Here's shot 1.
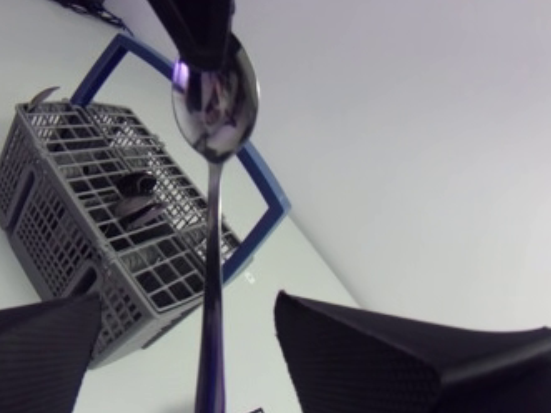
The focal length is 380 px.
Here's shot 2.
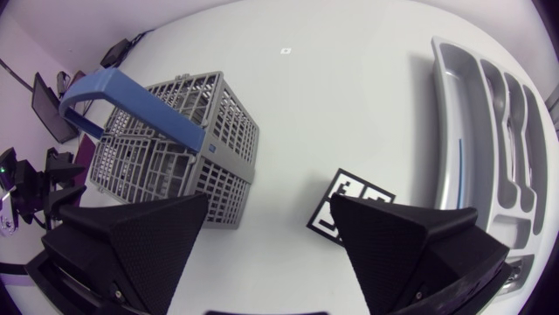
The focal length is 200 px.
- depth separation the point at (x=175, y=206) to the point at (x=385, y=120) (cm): 16.2
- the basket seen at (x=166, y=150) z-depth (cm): 15.6
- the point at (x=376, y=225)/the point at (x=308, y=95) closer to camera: point at (x=376, y=225)
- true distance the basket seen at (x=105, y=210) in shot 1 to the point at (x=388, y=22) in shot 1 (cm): 66.6
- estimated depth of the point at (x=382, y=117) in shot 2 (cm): 23.2
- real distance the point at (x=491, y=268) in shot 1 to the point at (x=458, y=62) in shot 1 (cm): 39.5
